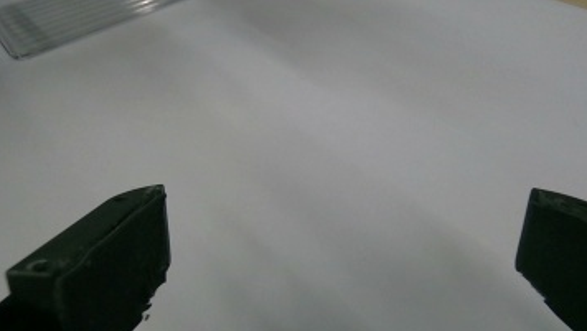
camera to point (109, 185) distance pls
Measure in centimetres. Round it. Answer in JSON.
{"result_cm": 19}

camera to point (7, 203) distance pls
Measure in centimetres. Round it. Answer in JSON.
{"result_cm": 18}

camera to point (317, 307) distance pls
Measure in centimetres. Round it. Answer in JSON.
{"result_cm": 14}

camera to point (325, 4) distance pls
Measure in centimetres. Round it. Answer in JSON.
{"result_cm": 31}

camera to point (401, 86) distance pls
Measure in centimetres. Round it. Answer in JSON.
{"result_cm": 23}

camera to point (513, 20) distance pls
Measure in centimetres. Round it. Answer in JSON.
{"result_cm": 28}

